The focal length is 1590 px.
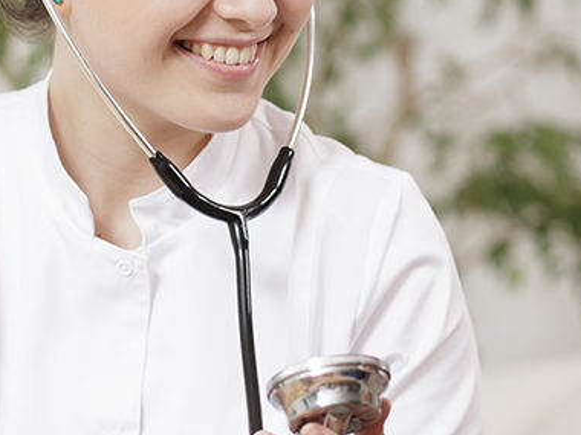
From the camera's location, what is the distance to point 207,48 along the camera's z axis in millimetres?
1343

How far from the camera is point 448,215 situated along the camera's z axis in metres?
3.06

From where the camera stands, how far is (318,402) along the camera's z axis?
1080 millimetres

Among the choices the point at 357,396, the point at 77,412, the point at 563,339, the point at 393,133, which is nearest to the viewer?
the point at 357,396

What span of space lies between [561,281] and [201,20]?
250cm

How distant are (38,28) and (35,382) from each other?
360 mm

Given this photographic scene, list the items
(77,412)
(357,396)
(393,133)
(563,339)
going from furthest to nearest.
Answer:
(563,339) > (393,133) > (77,412) > (357,396)

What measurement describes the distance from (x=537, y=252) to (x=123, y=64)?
6.10 feet

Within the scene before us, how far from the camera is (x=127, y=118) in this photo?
4.56ft

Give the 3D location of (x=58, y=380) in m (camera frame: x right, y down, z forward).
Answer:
(-0.21, 0.15, 1.44)

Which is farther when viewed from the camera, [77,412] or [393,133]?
[393,133]

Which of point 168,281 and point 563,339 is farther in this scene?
point 563,339

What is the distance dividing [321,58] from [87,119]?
157cm

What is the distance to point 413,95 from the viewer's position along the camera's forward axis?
3.14m

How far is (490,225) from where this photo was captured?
11.2ft

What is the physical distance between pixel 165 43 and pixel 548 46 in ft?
6.58

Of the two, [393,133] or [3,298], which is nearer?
[3,298]

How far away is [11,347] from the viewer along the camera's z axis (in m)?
1.44

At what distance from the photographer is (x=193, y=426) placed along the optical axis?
143cm

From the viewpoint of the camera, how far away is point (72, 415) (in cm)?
143

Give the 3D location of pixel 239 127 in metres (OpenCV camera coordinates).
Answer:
(-0.04, -0.08, 1.37)

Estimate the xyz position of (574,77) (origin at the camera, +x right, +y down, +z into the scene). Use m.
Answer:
(0.60, -0.30, 3.35)

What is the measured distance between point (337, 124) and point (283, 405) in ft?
5.83
